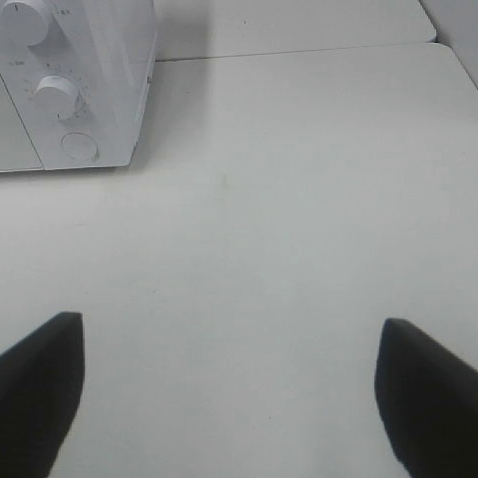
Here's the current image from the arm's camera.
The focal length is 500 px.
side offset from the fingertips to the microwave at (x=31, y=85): 0.18m left.
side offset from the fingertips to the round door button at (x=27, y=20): 0.16m left.
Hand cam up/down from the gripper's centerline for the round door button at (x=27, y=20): Up.
